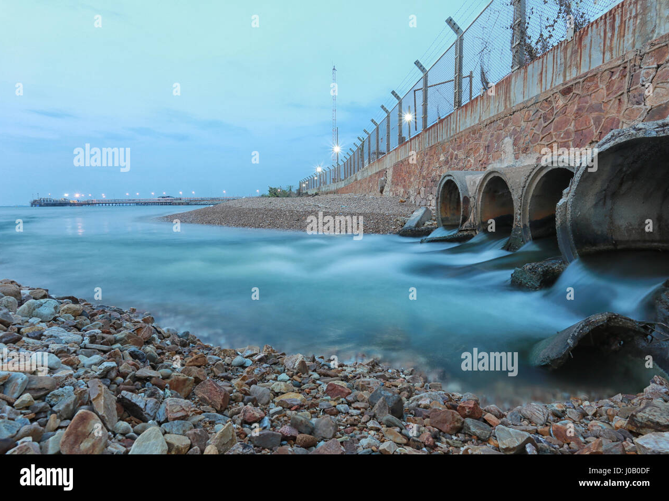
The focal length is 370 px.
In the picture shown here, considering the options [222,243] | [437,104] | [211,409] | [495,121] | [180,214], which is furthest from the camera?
[180,214]

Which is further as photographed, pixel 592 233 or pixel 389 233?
pixel 389 233

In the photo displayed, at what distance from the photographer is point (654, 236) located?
3.95m

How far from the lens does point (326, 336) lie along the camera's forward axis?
3.42m

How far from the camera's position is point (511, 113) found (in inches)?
289

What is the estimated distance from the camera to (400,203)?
13.8m

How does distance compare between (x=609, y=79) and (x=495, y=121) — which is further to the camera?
(x=495, y=121)

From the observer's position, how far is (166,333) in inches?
119

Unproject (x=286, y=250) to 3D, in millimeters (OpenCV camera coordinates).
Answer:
(-1118, -7, 8555)

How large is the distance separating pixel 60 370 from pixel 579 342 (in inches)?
122

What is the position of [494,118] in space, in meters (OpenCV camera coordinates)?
(3.50, -2.91, 8.02)

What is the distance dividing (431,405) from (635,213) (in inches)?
141

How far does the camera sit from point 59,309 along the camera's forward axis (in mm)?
3054

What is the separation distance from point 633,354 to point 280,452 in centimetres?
240

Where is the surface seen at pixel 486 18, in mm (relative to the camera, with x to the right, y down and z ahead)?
(3514, -5365, 8451)

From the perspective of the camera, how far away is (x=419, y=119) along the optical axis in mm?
13404

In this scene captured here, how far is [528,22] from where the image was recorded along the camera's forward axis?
278 inches

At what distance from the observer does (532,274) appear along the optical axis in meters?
4.35

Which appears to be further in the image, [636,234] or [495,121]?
[495,121]

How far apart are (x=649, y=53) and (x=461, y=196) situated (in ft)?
13.0

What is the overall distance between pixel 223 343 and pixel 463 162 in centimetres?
831

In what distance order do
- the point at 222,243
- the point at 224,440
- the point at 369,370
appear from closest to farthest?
the point at 224,440
the point at 369,370
the point at 222,243

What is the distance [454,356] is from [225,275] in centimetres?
422
